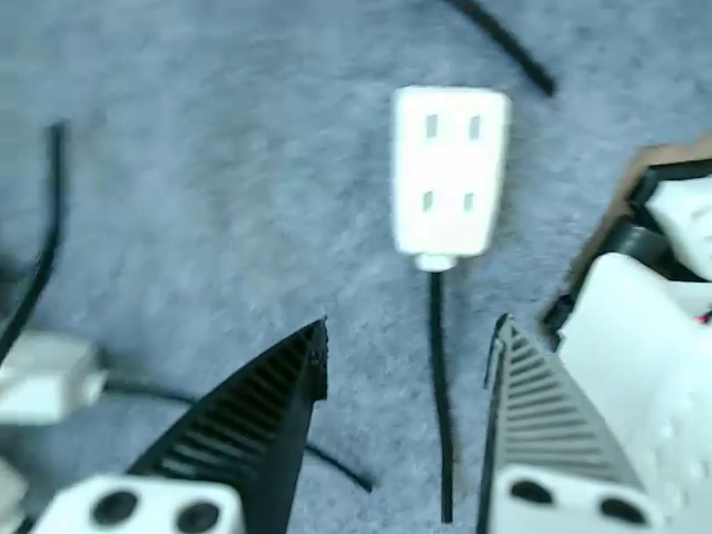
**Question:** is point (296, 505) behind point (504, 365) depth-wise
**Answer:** Yes.

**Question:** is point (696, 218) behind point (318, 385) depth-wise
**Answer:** Yes.

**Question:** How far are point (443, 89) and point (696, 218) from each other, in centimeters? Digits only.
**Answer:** 8.7

